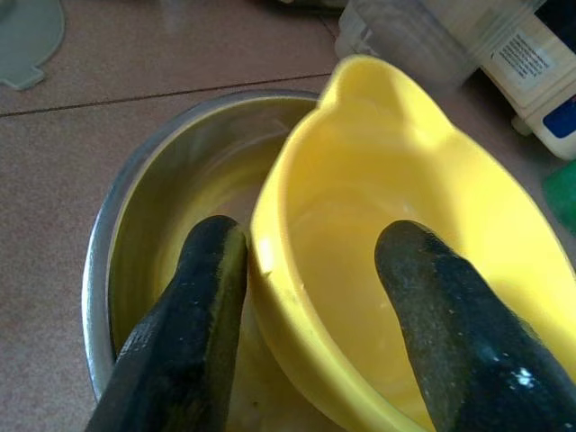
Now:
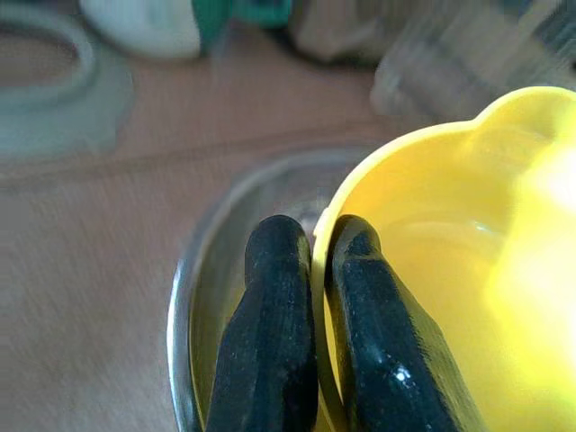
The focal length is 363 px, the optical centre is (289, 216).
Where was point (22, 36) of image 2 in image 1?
out of view
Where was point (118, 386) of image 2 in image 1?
[39, 344]
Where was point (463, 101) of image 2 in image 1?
[430, 48]
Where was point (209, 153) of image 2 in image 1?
[153, 97]
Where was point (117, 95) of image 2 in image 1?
[41, 27]
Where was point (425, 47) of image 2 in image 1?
out of view
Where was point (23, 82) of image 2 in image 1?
out of view
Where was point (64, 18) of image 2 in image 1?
out of view
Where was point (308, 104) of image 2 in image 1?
[267, 51]
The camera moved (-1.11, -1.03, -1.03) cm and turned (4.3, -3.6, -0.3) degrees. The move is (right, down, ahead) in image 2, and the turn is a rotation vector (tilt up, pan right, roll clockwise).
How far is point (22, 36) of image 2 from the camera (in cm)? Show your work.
In image 1: out of view, so can't triangulate
Estimated depth ≈ 17.3 cm
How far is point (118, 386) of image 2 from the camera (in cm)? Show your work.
In image 1: (39, 344)
Lens distortion: small
With the camera's turn undone = (39, 344) rotated by (-4.3, 3.6, 0.3) degrees = (64, 368)
Shift in x = 64 - 118 = -54 px
Pixels from centre = 64 - 289 = -225 px
Depth = (focal length × move right - pixels from centre × move ahead) / shift = (363 × (-1.11) - (-225) × (-1.03)) / (-54) = (-402.93 - 231.75) / (-54) = -634.68 / (-54) = 11.8 cm
